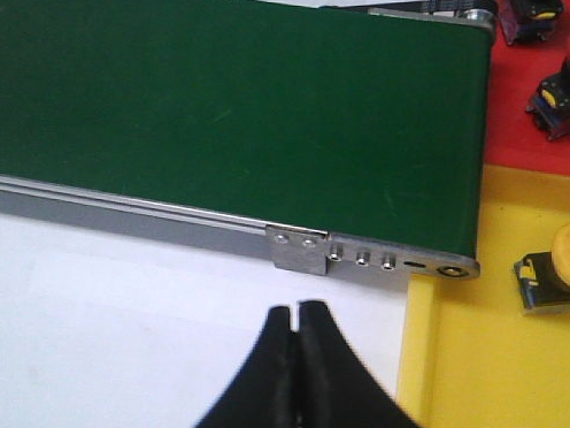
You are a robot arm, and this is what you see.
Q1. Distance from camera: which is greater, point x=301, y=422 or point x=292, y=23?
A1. Point x=292, y=23

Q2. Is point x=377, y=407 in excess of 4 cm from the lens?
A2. Yes

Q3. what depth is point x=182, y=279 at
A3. 36.9 cm

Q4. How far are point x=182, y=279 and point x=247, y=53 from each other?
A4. 14.9 cm

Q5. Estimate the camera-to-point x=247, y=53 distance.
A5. 34.5 cm

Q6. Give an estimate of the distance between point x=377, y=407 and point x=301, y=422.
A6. 2.4 cm

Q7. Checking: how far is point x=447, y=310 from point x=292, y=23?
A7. 20.2 cm

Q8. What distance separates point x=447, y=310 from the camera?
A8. 35.0 cm

